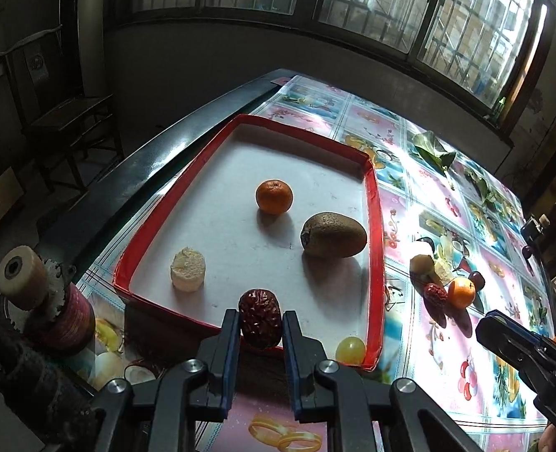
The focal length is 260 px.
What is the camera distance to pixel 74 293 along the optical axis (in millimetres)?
126

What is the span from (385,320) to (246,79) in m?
1.44

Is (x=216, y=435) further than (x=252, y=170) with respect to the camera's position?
No

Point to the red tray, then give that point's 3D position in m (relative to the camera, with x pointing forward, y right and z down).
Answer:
(375,237), at (0.245, 0.098, 0.010)

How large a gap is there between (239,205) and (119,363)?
0.18 meters

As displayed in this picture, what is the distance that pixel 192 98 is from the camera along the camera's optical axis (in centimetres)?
142.0

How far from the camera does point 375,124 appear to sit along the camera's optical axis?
0.51 m

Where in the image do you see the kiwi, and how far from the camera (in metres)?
(333, 234), 0.207 metres

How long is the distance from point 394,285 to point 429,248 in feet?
0.20

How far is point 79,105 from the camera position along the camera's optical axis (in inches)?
35.85

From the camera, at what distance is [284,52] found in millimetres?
1140

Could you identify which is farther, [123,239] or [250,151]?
[250,151]

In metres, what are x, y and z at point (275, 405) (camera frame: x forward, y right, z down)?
(0.144, 0.000, 0.122)

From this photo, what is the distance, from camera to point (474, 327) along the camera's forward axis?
0.735 ft

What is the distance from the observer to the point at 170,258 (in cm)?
20.1

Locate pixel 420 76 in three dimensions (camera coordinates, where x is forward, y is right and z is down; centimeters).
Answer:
(100.2, 73.4, -78.4)

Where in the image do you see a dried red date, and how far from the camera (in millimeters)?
(260,318), 110 millimeters

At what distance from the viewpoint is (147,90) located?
140.6cm

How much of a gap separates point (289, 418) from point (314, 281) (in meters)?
0.12

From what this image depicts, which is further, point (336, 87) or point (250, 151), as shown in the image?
point (336, 87)
